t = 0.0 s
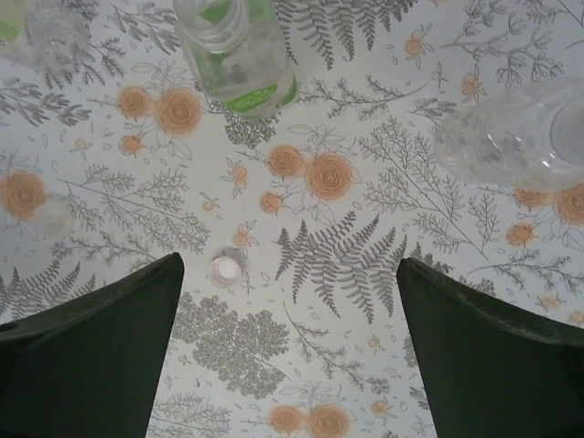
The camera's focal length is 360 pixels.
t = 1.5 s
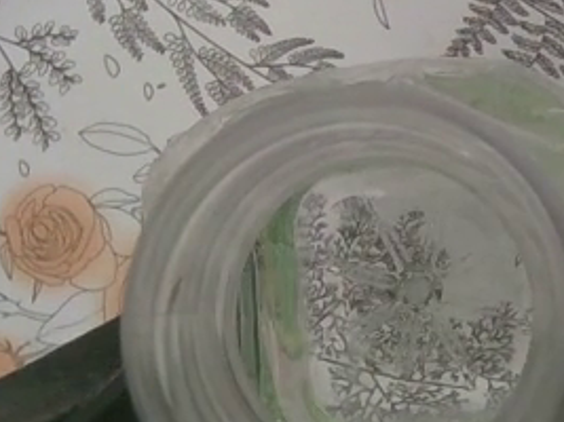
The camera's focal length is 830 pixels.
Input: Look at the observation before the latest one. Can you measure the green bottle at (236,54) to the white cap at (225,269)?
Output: 20.2 cm
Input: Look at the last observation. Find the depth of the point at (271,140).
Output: 10.5 cm
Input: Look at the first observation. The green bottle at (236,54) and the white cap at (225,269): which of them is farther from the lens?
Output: The white cap
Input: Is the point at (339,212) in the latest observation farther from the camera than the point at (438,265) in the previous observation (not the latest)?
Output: Nope
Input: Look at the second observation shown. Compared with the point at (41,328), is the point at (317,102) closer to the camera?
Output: Yep
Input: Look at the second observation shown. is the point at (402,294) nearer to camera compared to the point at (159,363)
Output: Nope
